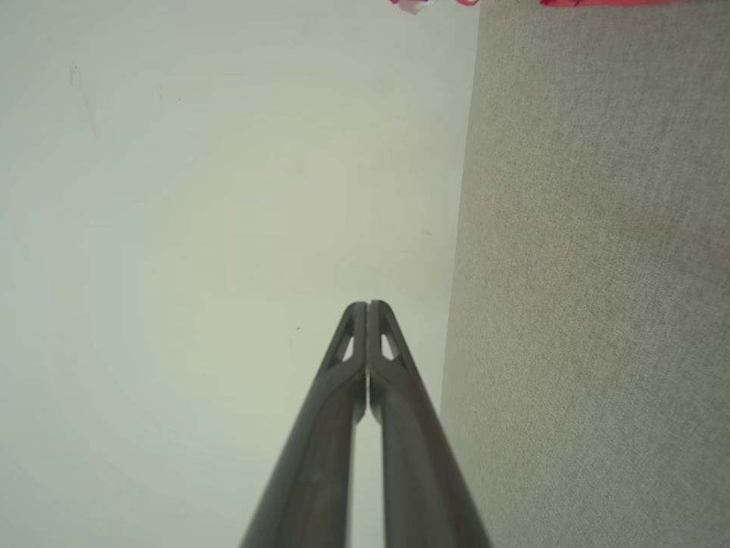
**Question:** Which has more distance from the camera: point x=81, y=234 or point x=638, y=58? Reply in plain English.
**Answer:** point x=81, y=234

**Question:** Find the depth of point x=83, y=342. Round it. Reply in plain English.
**Answer:** Its depth is about 53 centimeters.

**Question:** How far away from the viewer does point x=658, y=374 sit? Round it. Reply in plain English.
**Answer:** Close to 15 centimeters.

**Question:** Okay, point x=103, y=310 versus point x=677, y=258: which one's closer to the camera? Reply in plain English.
**Answer:** The closer one is point x=677, y=258.

